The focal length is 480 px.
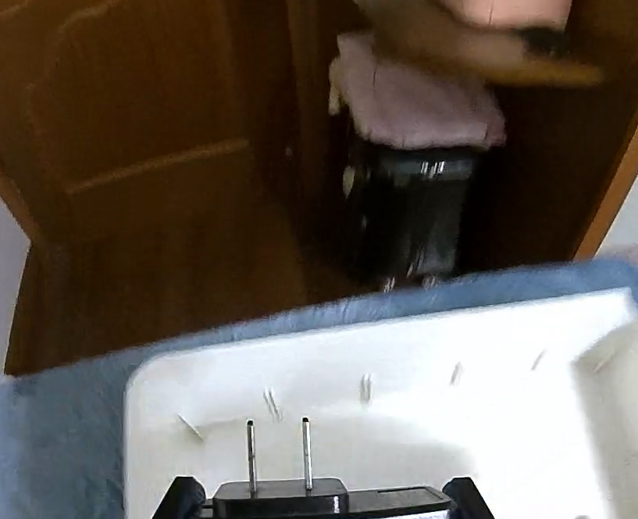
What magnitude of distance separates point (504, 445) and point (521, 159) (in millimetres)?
673

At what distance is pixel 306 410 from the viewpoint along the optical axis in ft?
0.96

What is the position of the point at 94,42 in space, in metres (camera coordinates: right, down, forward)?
(-0.482, -0.505, 0.908)

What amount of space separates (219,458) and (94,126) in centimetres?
104.1

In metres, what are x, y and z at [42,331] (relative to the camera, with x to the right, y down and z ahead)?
(-0.737, 0.157, 1.123)

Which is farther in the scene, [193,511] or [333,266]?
[333,266]

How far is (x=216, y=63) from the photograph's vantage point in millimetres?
1027

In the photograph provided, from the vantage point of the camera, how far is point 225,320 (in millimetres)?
1112

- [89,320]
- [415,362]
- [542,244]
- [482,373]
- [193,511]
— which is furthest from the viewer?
[89,320]

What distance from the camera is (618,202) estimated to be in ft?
2.02

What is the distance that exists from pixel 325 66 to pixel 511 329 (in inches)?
37.04

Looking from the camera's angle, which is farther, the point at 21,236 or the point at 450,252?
the point at 21,236

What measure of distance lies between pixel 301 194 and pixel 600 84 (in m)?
0.90

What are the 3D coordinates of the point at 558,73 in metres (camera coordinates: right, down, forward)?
(0.294, -0.250, 0.523)

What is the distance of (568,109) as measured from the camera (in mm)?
638

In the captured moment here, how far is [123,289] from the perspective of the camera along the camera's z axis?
3.911ft

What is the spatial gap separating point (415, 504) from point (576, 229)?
2.365ft

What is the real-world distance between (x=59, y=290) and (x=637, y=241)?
4.533ft

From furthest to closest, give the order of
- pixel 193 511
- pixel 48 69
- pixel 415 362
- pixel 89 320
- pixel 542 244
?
1. pixel 89 320
2. pixel 48 69
3. pixel 542 244
4. pixel 415 362
5. pixel 193 511

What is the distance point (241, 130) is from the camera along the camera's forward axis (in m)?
1.18

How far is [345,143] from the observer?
1.07 meters

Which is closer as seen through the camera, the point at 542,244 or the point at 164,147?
the point at 542,244

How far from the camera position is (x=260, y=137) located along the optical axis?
120.8 centimetres
